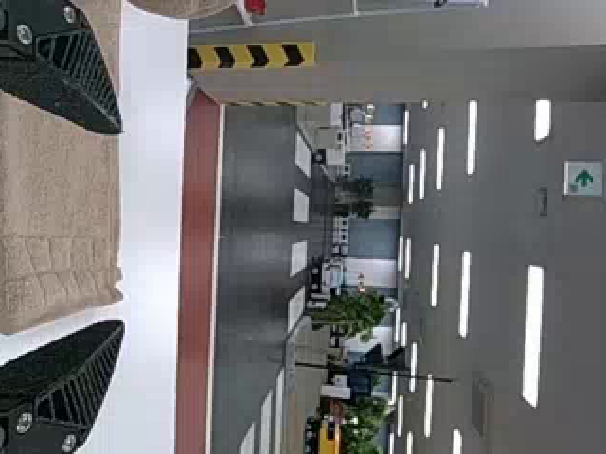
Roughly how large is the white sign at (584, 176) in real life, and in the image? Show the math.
Real size: about 22.5 cm
Endpoints: (584, 161), (584, 195)
Apparent size = 195 - 161 = 34 px
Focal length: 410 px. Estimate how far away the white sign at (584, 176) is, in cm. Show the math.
Distance from the camera = focal length * real size / apparent size = 410 * 22.5 / 34 = 271.3 cm
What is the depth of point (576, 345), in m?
2.985
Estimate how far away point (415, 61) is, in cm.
212.1
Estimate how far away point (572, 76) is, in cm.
220.3
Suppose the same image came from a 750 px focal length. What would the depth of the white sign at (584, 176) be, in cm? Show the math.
Distance from the camera = focal length * real size / apparent size = 750 * 22.5 / 34 = 496.3 cm
